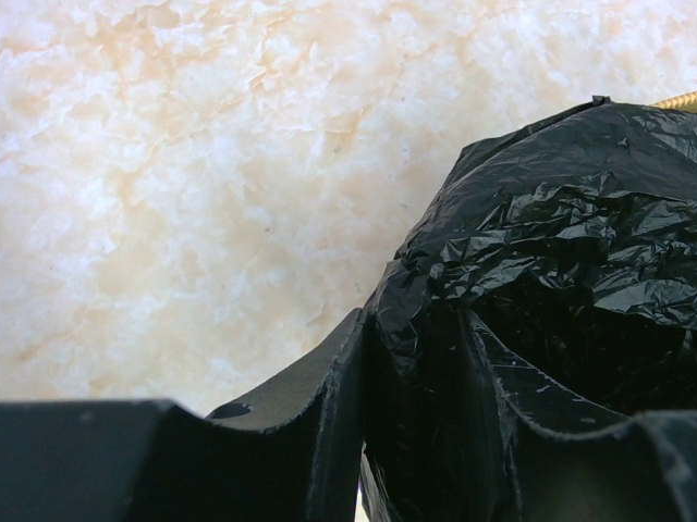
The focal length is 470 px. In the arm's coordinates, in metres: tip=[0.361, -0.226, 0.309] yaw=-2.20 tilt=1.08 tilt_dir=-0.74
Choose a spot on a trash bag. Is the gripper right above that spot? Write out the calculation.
Trash bag: at (631, 260)
Spot straight below the gripper: (413, 322)
Gap right in the image: about 0.067 m
Gap up in the image: about 0.019 m
Image right, in the arm's axes = (cos(yaw), sin(yaw)) = (cos(-2.20), sin(-2.20)) = (-0.589, -0.808)
Image up, in the arm's axes = (-sin(yaw), cos(yaw)) = (0.808, -0.589)
Move = gap right * image right + gap up * image up = 0.067 * (-0.589, -0.808) + 0.019 * (0.808, -0.589) = (-0.024, -0.065) m
Target = tip + move = (0.361, -0.226) + (-0.024, -0.065) = (0.337, -0.291) m
Length of the move = sqrt((-0.024)^2 + (-0.065)^2) = 0.069 m
Lined up (within 0.02 m)? 0.069 >= 0.02, so no
